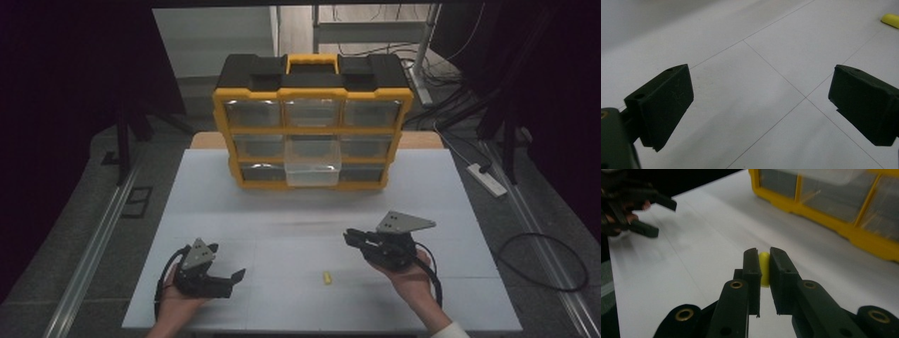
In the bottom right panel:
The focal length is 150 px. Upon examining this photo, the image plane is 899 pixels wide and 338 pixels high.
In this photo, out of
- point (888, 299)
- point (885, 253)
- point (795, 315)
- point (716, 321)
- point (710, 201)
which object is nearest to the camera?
point (716, 321)

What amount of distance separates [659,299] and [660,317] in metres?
0.030

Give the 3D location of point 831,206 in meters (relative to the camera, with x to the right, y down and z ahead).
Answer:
(0.143, -0.082, 0.267)

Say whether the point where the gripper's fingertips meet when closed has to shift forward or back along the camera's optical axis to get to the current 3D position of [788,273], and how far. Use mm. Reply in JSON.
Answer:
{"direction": "back", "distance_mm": 38}

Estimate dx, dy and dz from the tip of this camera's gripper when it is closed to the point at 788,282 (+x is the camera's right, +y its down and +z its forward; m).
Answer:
(0.010, 0.008, -0.037)

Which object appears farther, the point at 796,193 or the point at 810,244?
the point at 796,193

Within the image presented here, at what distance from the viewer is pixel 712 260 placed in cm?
26.9

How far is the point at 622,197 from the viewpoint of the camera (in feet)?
0.883

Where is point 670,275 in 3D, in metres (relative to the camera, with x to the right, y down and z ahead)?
(-0.132, 0.036, 0.254)

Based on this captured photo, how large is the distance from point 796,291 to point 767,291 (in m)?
0.147

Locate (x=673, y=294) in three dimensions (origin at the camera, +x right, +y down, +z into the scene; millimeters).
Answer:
(-114, 62, 227)

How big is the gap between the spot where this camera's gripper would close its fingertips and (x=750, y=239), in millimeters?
187

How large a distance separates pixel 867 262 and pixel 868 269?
0.014 metres

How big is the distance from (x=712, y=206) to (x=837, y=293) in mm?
339

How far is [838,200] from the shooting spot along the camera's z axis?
0.252 metres

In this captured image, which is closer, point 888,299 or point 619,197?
point 888,299

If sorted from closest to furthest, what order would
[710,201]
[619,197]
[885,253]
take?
[885,253]
[619,197]
[710,201]

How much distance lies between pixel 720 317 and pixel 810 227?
28.7 cm

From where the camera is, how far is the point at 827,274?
224 millimetres

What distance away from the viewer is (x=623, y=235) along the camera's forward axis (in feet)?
1.127

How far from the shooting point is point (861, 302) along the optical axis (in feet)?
0.626

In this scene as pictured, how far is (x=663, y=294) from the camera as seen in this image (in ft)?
0.752

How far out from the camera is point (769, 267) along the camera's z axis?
0.328ft

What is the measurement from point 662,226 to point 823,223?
35.0cm

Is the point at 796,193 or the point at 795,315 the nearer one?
the point at 795,315

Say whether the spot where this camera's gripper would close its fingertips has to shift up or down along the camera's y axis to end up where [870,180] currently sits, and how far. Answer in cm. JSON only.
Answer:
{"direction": "up", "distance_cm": 10.1}

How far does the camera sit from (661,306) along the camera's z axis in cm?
21.6
